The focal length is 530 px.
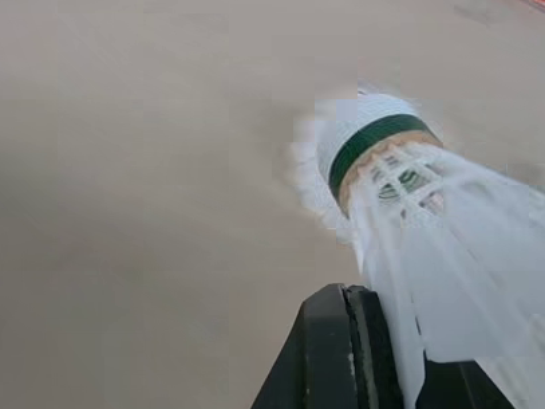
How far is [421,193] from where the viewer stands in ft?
0.295

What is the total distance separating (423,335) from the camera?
0.067m

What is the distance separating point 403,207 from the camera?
87 millimetres

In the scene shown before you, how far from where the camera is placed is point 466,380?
0.062m

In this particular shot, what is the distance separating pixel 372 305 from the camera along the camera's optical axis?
0.073m

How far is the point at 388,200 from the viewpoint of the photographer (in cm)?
9.1

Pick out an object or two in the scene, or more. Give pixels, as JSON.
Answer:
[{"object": "shuttlecock", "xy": [476, 251]}]

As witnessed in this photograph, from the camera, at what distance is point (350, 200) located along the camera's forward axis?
0.103 metres

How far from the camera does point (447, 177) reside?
0.311 feet

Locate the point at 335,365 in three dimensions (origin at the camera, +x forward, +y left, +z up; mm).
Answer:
(64, -8, -20)
